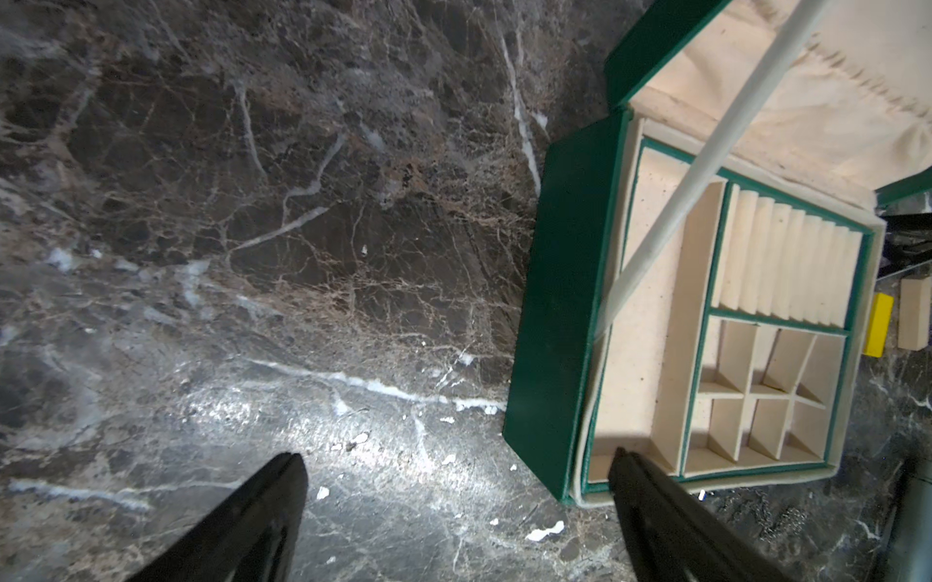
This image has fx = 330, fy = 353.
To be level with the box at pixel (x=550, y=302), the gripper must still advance 3.5 in.
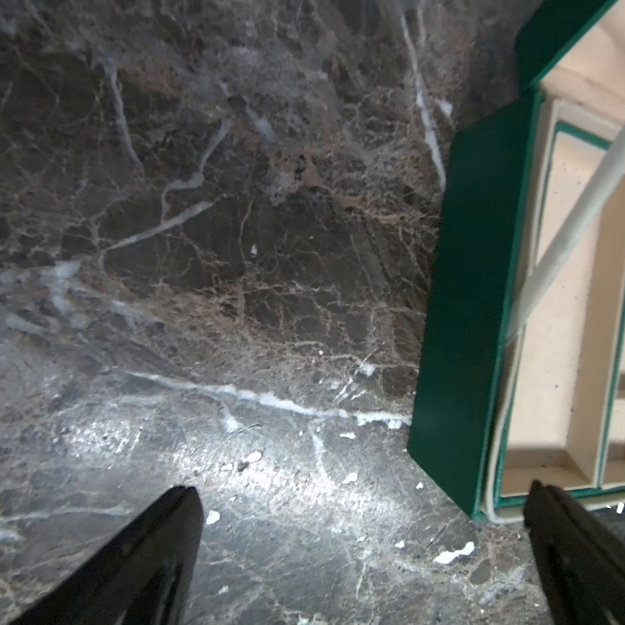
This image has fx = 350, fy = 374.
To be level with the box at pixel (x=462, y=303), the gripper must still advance 3.5 in.
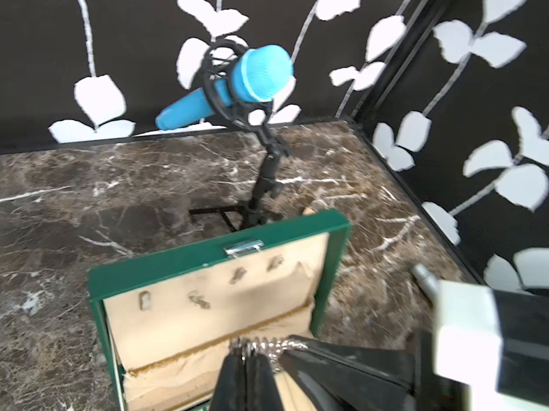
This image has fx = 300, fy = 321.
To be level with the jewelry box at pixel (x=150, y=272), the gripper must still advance 4.3 in.
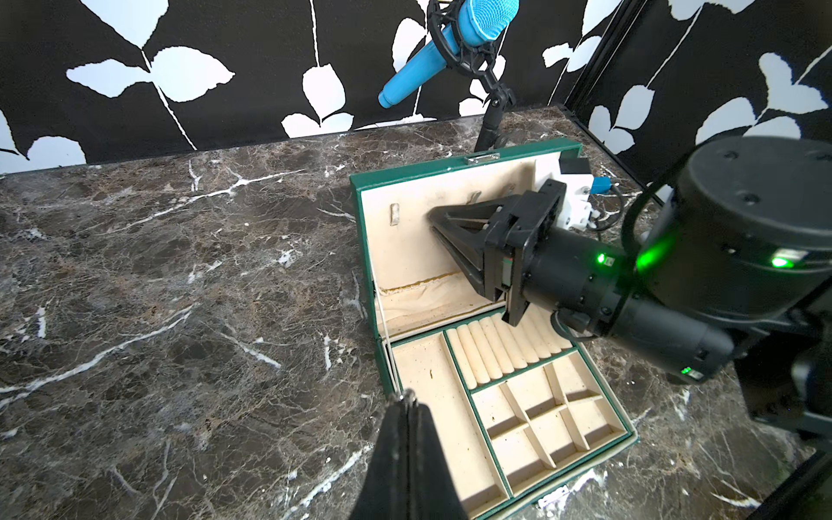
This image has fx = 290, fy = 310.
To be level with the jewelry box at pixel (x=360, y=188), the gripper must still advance 6.4 in.
